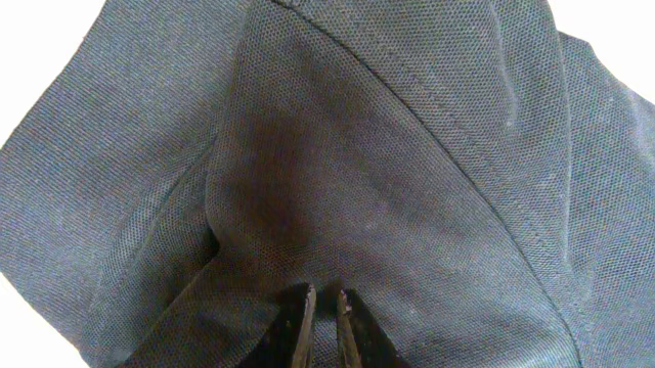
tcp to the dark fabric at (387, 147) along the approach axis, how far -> approximately 2.5 centimetres
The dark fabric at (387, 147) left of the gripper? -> nope
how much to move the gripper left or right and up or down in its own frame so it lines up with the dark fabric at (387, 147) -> right: 1.9 centimetres and up: 3.8 centimetres
